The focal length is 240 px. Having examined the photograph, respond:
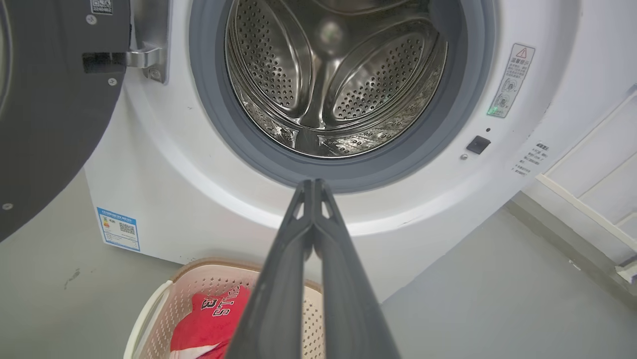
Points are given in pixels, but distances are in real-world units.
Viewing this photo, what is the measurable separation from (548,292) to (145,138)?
142.3 centimetres

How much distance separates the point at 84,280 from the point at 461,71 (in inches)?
28.09

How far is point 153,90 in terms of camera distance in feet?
1.009

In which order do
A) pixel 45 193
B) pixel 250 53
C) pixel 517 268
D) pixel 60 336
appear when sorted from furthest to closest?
pixel 517 268, pixel 250 53, pixel 60 336, pixel 45 193

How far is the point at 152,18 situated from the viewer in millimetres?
257

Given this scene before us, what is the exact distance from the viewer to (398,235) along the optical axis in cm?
41.6

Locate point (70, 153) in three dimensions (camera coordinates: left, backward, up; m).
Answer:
(0.256, -0.247, 0.020)

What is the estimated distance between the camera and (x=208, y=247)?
468 millimetres

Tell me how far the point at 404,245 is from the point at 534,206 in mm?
1620

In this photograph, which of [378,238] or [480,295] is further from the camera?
[480,295]

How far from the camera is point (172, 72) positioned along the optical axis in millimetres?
295

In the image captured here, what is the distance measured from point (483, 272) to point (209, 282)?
95.0cm

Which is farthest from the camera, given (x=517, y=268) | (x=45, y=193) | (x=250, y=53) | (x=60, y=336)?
(x=517, y=268)

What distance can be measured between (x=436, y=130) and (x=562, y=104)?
13.8 cm

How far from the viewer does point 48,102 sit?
0.205 m

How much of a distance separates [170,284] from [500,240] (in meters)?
1.311

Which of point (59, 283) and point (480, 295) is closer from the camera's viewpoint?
point (59, 283)

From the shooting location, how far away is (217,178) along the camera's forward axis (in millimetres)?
388

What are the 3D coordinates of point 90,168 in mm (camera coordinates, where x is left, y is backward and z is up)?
(345, -365, 6)

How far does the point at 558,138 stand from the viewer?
0.969 ft

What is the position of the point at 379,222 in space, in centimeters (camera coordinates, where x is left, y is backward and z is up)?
(-10.7, -41.8, -8.5)

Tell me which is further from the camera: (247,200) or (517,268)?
(517,268)

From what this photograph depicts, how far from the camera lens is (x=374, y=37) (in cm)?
60.9
